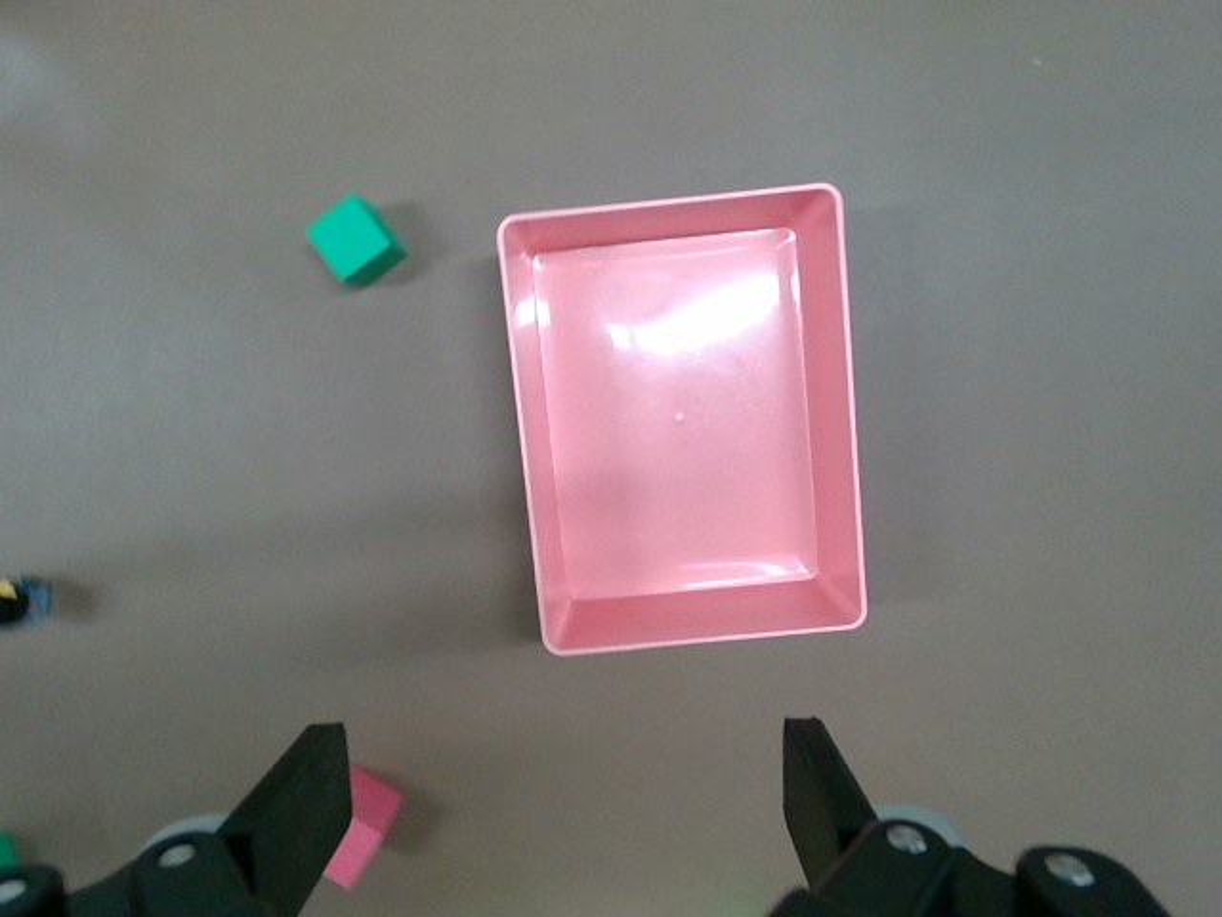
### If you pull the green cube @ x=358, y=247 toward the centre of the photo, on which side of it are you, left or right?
right

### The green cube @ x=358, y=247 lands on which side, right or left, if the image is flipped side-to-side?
right

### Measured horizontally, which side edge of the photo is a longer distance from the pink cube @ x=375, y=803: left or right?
right

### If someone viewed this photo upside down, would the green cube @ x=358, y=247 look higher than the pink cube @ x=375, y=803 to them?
no

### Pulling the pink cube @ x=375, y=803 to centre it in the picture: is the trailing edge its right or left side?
left

